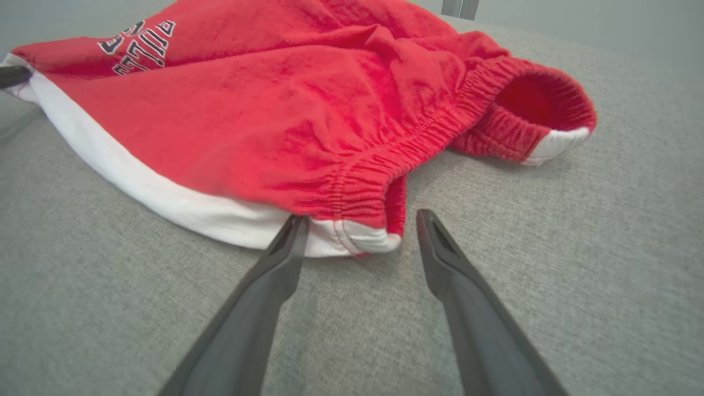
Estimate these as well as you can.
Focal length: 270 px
Estimate the distance that separates the spot at pixel 523,131 and the spot at pixel 47,258. Use metres. Leave out the unit.
Answer:
0.255
Estimate the camera's range to the spot at pixel 551,86. Use metres. Leave out the unit.
Answer:
0.132
What is the distance between the spot at pixel 412,180 and the spot at pixel 234,238, measured point to point? Use metres. Leave out the unit.
Answer:
0.093
